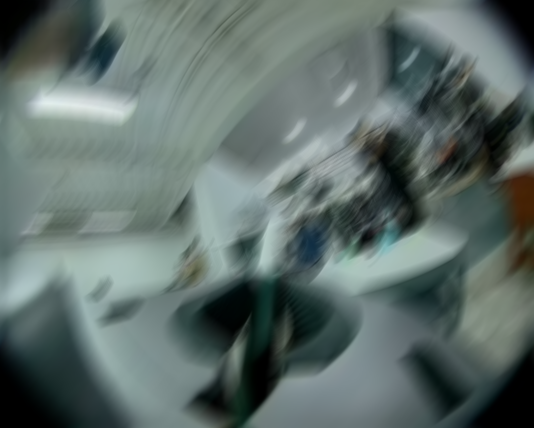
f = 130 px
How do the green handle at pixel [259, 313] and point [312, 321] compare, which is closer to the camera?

point [312, 321]

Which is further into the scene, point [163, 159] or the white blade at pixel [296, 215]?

point [163, 159]

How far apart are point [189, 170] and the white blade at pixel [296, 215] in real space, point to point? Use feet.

7.2

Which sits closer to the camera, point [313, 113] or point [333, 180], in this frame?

point [313, 113]

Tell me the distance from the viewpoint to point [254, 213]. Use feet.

9.7

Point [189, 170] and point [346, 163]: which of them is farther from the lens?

point [346, 163]

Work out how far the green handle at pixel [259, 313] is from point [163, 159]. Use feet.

7.7

